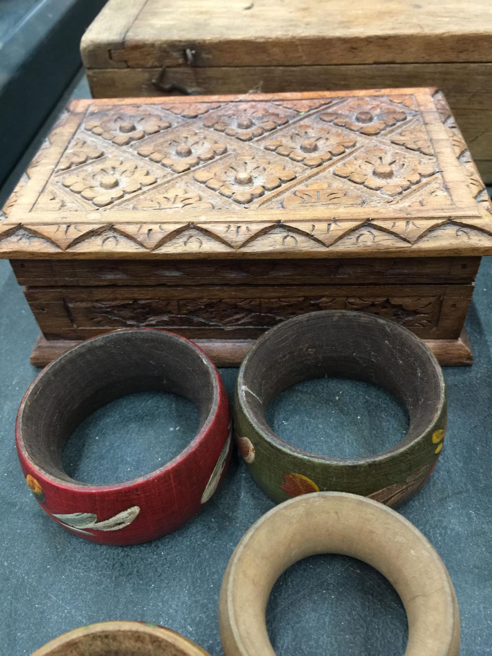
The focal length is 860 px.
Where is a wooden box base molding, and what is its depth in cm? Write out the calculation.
Pixel: (243, 345)
Opposite edges: (33, 352), (469, 352)
Span in pixels = 469 - 33 = 436 px
Physical span ≈ 18.6 cm
Distance from the camera = focal length · physical span / span in pixels = 860 · 18.6 / 436 = 36.7 cm
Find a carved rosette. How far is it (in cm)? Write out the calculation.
Pixel: (245, 178)
Opposite edges: (195, 179), (296, 174)
Span in pixels = √((296 - 195)² + (179 - 174)²) = 101 px
Physical span ≈ 4.1 cm
Distance from the camera = focal length · physical span / span in pixels = 860 · 4.1 / 101 = 34.9 cm
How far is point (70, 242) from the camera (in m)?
0.327
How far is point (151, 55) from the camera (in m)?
0.410
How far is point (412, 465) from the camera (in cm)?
29.5
